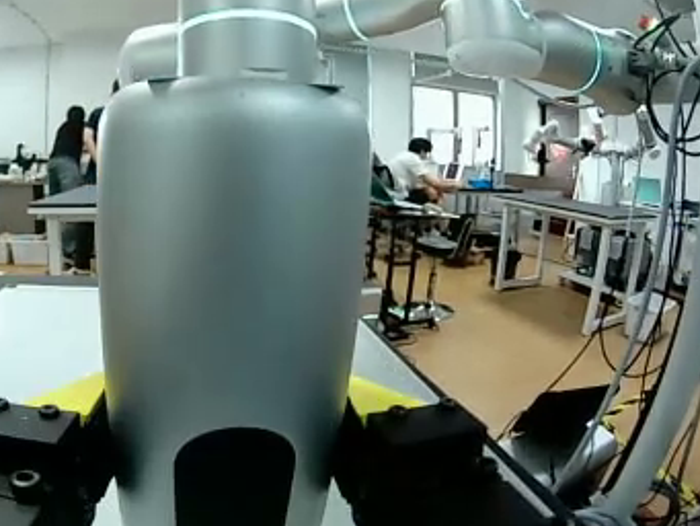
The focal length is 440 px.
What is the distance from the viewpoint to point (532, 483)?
1.034 ft

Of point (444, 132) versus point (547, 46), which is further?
point (444, 132)

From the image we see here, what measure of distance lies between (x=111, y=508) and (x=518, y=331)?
271.1cm

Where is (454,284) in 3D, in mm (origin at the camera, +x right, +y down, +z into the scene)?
(898, 191, 3624)

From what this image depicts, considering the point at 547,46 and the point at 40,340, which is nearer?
the point at 40,340

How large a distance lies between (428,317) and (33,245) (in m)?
3.25

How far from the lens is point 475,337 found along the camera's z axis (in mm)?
2537

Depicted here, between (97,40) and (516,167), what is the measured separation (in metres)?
6.02

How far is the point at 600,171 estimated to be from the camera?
17.248 ft

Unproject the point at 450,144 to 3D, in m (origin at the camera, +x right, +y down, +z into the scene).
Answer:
(1.434, -1.551, 5.713)

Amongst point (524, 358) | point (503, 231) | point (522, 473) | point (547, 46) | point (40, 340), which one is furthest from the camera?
point (503, 231)

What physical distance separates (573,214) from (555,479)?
2.04 meters

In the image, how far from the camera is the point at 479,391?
6.372 ft

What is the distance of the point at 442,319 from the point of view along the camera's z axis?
2.81m

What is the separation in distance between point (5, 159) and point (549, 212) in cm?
583.2

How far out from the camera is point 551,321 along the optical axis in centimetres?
279.9

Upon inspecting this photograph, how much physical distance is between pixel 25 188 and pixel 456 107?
5365mm

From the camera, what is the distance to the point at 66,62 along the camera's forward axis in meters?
4.08

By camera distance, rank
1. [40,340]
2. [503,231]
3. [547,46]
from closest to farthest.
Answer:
1. [40,340]
2. [547,46]
3. [503,231]

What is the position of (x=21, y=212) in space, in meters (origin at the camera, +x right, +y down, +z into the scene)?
(-2.987, -0.419, 3.144)

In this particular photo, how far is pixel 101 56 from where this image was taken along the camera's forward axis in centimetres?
420.9

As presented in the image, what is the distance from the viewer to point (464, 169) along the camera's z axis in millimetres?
4547

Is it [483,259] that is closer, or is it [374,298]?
[374,298]
